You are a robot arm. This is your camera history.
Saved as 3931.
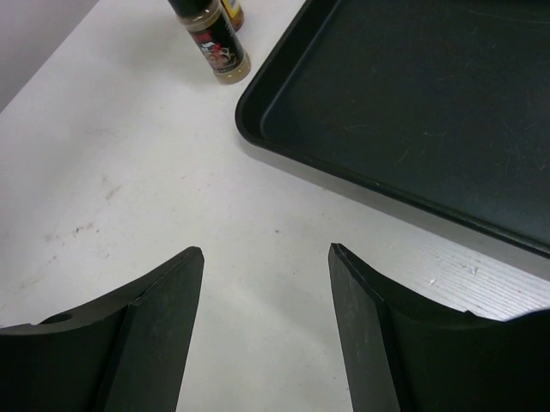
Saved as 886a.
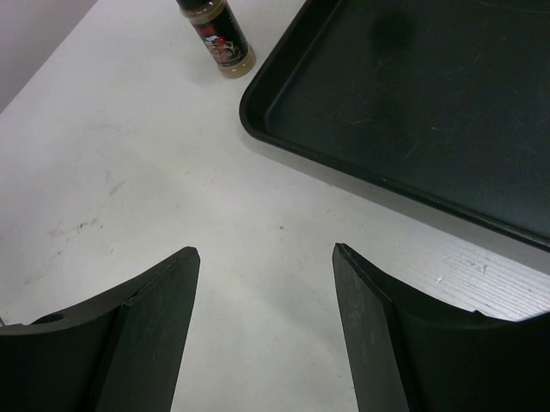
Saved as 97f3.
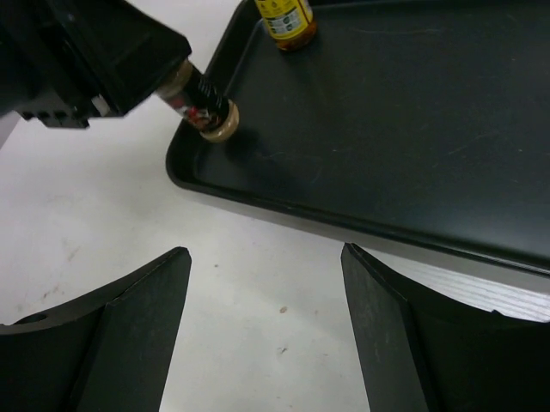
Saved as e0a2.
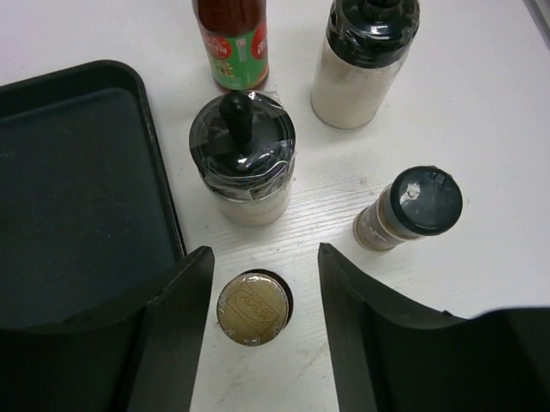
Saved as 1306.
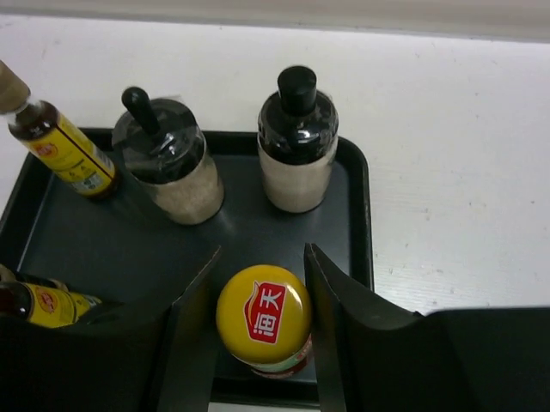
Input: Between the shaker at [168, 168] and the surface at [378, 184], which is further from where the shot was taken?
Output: The surface at [378, 184].
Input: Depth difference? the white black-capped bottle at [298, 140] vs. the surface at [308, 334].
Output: 12.6 cm.
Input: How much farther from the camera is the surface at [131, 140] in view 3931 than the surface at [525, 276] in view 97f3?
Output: 16.5 cm.
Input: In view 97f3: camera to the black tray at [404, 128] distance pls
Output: 25.7 cm.
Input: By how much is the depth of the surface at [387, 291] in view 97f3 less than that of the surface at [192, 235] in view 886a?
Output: 19.5 cm.
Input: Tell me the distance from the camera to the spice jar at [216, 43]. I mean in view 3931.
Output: 30.2 cm.
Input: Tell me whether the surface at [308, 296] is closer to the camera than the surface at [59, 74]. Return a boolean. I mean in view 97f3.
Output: False
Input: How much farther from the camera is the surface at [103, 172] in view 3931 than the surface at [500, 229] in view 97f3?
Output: 14.7 cm.
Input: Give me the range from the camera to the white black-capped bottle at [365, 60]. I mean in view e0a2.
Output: 22.1 cm.
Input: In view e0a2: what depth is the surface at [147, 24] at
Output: 34.2 cm.
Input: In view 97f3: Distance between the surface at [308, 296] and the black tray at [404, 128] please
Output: 14.5 cm.
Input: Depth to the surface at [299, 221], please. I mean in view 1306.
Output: 32.7 cm.
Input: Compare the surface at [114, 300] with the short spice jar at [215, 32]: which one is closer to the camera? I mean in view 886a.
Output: The surface at [114, 300].
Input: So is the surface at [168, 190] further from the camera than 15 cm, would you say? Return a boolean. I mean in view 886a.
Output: True
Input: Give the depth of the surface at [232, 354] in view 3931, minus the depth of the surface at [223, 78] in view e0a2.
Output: -5.3 cm.
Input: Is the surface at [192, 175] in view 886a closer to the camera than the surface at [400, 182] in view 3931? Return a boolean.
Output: False
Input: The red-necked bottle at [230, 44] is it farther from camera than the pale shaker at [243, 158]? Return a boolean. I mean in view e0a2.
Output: True
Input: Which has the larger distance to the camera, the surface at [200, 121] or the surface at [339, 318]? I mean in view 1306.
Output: The surface at [200, 121].
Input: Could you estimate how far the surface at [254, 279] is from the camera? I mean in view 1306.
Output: 11.1 cm.
